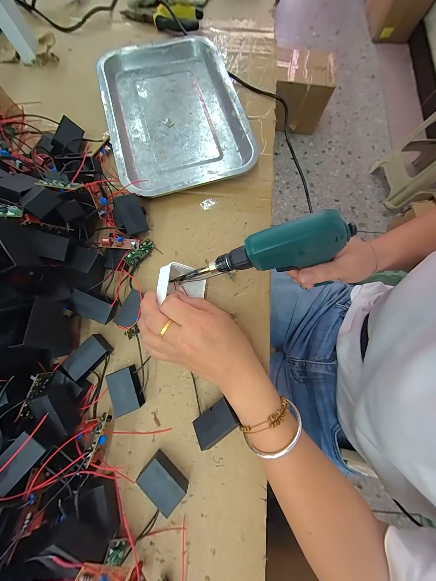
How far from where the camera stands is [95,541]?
0.570 feet

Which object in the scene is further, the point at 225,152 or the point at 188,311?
the point at 225,152

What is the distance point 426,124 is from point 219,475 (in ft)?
5.833

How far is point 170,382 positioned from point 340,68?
2495 millimetres

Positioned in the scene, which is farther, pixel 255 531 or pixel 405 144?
pixel 405 144

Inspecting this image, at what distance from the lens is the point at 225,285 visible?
25.4cm

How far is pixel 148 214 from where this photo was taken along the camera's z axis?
0.276 metres

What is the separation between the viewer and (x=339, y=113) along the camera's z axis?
1431mm

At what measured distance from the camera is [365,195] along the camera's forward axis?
1.245 meters

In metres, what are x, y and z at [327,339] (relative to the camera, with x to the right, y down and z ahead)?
(0.195, 0.088, 0.329)

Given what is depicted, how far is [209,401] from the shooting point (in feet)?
0.732

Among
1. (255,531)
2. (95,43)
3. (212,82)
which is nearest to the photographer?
(255,531)

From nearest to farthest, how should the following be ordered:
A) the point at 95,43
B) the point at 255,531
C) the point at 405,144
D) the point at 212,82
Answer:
the point at 255,531 → the point at 212,82 → the point at 95,43 → the point at 405,144

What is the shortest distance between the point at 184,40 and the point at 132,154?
0.249 m

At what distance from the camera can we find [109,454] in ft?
0.693

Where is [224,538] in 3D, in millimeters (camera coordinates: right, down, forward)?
(7, 263, 196)

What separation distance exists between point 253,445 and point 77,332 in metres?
0.244

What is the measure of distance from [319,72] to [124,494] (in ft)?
6.292

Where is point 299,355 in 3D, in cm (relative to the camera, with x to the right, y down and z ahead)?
(16.0, 12.7, 36.1)

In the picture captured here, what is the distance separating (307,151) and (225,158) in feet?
4.804

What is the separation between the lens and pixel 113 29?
0.372m

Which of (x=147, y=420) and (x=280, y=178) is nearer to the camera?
(x=147, y=420)

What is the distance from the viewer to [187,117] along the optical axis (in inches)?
12.30
